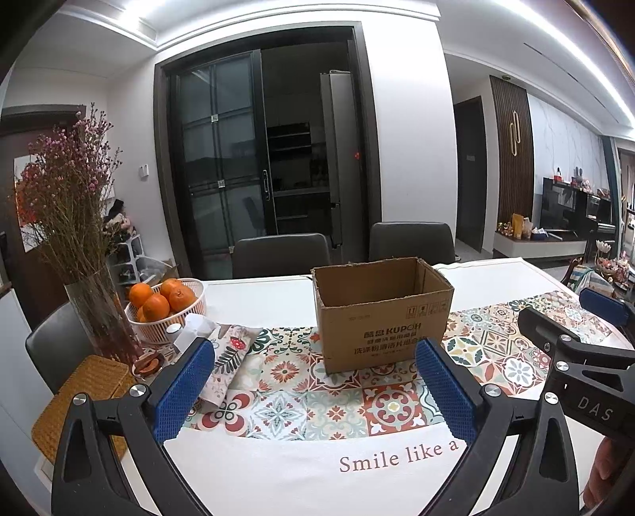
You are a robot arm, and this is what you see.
What's the camera's distance to the patterned tablecloth at (285, 400)?

0.37 metres.

Could you estimate how far the floral tissue pouch at (230, 357) is from the camera?

0.41 metres.

quick q: the open brown cardboard box at (383, 314) farther from cam than the surface at (265, 224)?

No.

the depth at the surface at (514, 237)?

2.00 metres.

The surface at (181, 272): less than 0.7 metres from camera?

No.

Could you check which is nearer to the camera, the surface at (191, 252) or the surface at (410, 434)?

The surface at (410, 434).

